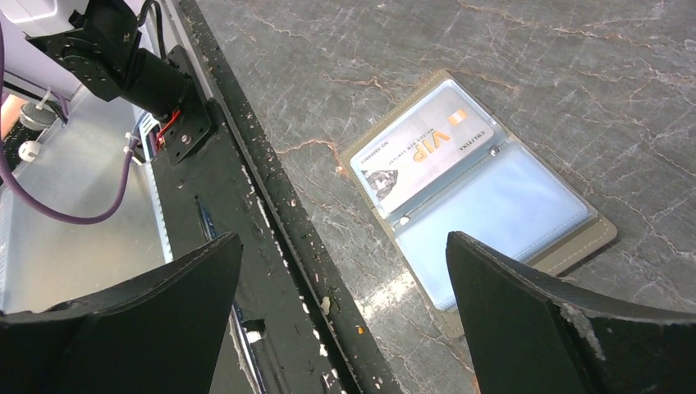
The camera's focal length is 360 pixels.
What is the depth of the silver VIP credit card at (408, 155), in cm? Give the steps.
True span ~ 8.9 cm
Opposite edges: (366, 188), (471, 107)
Span in the image = sqrt((471 - 366)**2 + (188 - 107)**2) = 133 px
Distance = focal length * true span / span in the image = 360 * 8.9 / 133 = 24.1 cm
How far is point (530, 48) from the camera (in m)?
0.237
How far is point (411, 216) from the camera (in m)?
0.230
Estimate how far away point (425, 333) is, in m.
0.214
